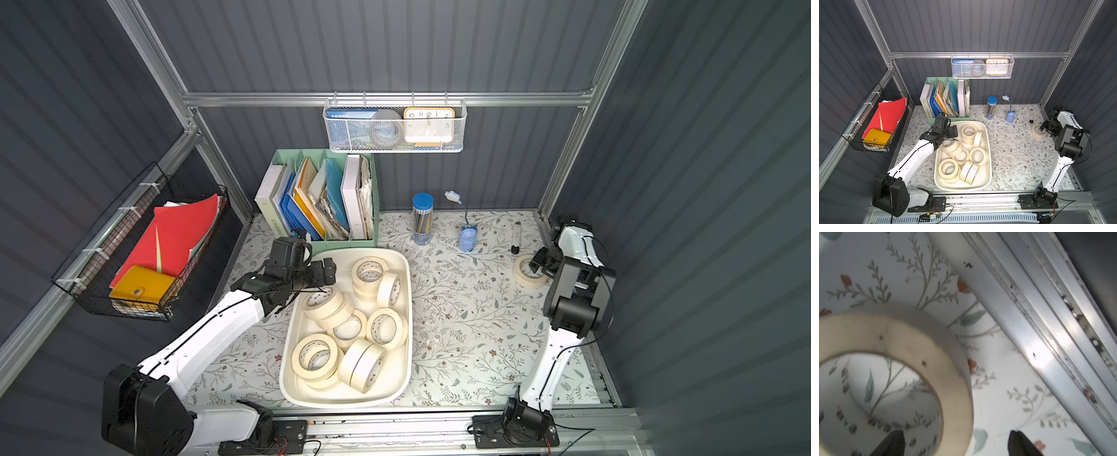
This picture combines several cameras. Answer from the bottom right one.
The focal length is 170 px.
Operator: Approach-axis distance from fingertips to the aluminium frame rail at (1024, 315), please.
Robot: 0.070m.
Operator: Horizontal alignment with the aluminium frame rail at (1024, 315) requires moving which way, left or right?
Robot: Right.
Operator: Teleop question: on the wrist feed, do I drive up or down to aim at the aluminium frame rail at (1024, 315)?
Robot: Up.
